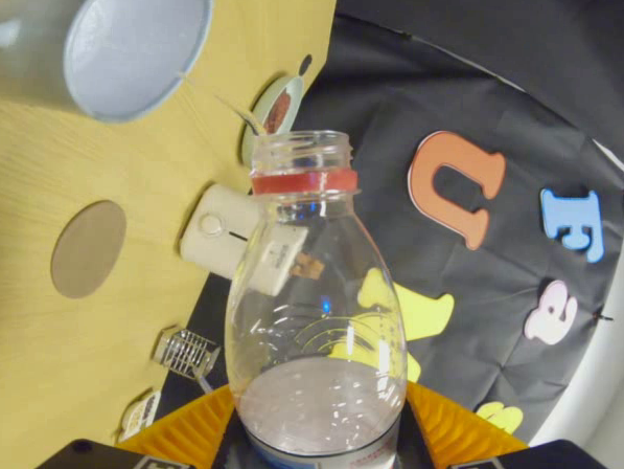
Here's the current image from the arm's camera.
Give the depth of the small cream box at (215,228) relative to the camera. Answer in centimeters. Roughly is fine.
45 cm.

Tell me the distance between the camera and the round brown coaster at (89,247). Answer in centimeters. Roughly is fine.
28 cm.

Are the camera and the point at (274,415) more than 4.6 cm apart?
Yes.

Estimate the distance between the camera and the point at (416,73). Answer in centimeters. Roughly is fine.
87 cm.

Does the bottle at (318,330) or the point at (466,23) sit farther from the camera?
The point at (466,23).

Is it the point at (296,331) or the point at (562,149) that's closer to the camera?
The point at (296,331).

